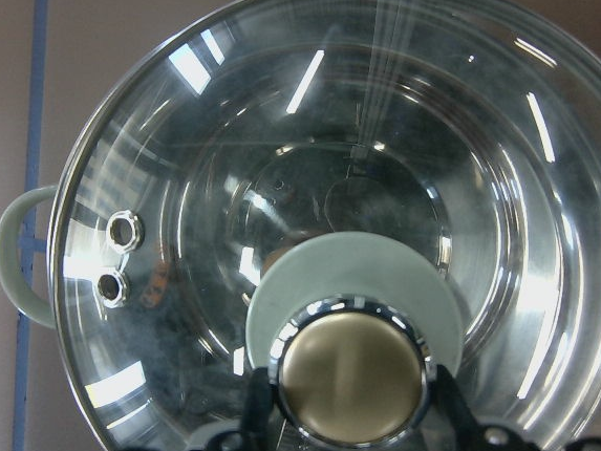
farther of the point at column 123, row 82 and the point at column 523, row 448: The point at column 123, row 82
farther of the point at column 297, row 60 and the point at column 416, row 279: The point at column 297, row 60
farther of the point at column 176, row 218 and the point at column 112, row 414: The point at column 176, row 218
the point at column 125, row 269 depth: 8.6 inches
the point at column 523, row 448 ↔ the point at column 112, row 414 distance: 6.5 inches
